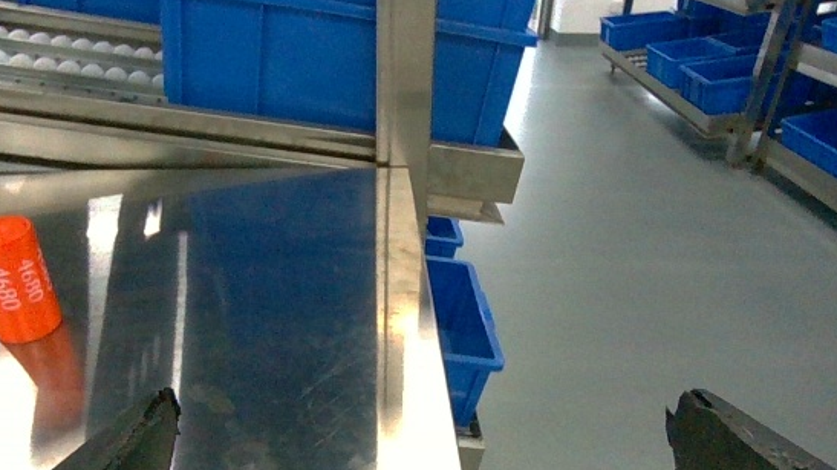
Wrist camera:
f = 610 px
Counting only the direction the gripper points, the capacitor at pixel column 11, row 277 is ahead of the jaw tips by 0.283 metres.
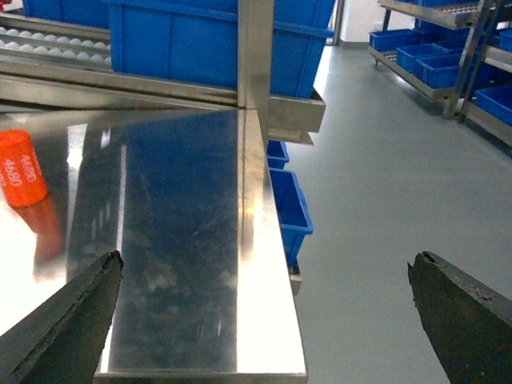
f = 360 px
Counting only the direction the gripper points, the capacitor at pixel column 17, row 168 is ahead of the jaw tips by 0.282 metres.
